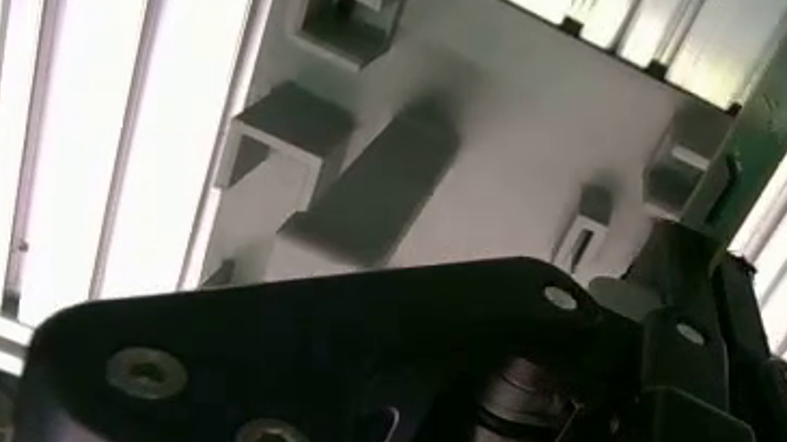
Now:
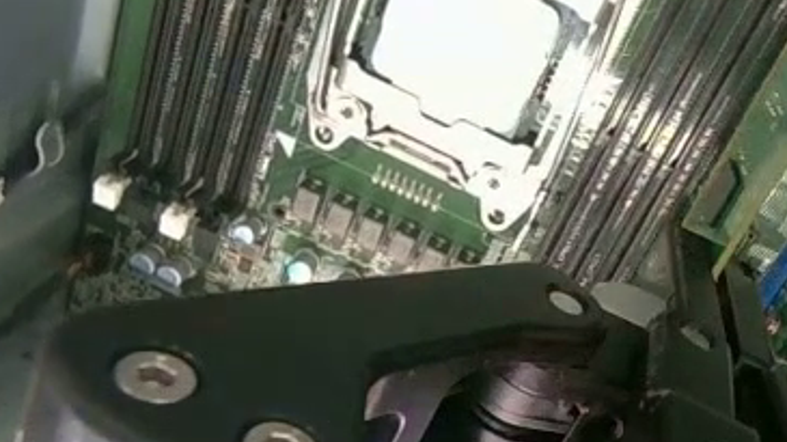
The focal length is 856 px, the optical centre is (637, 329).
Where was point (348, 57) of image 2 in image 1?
out of view
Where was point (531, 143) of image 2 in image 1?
out of view
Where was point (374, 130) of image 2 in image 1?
out of view
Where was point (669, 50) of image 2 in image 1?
out of view
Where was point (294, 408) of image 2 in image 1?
on the gripper
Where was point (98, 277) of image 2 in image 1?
out of view
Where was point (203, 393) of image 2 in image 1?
on the gripper
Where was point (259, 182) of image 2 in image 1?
out of view
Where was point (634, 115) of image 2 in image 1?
out of view
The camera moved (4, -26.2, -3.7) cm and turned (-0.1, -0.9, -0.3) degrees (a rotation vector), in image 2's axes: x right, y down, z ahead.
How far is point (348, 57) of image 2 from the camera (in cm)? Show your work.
Same point in image 1: out of view, so can't triangulate
Depth by eye ≈ 23.7 cm
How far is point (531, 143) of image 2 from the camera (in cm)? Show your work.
Same point in image 1: out of view, so can't triangulate
Depth by eye ≈ 24.9 cm
